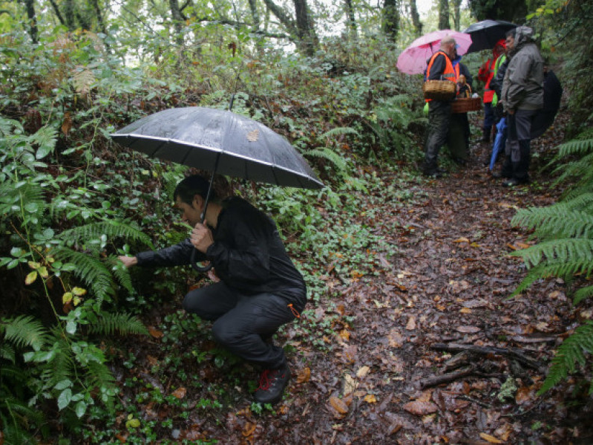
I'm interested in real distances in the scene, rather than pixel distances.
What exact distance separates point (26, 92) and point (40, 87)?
16cm

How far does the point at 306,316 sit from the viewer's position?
433 cm

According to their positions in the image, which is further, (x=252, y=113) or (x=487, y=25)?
(x=487, y=25)

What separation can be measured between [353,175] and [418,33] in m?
12.4

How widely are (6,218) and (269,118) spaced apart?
189 inches

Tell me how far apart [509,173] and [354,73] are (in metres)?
4.92

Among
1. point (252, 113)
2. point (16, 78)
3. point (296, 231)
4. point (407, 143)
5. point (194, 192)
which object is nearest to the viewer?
point (194, 192)

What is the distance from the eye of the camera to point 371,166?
8.41 metres

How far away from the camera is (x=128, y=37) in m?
7.56

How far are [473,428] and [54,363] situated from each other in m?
3.04

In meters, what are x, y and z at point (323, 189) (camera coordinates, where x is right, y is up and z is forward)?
(0.48, 0.57, 6.67)

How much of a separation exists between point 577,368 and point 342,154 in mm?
5617

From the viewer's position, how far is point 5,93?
13.0 ft

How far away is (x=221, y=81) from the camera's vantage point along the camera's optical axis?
22.0 ft

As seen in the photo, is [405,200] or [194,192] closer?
[194,192]

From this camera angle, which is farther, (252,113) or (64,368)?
(252,113)

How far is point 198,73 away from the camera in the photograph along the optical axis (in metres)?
6.47

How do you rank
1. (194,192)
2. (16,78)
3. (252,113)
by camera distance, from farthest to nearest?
(252,113) → (16,78) → (194,192)

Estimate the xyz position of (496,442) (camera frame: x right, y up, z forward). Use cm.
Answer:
(138, -152, 268)

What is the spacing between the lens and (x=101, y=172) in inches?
151

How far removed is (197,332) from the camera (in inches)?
145

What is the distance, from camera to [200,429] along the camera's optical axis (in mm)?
3011

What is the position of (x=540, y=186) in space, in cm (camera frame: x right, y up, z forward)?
(456, 68, 728)
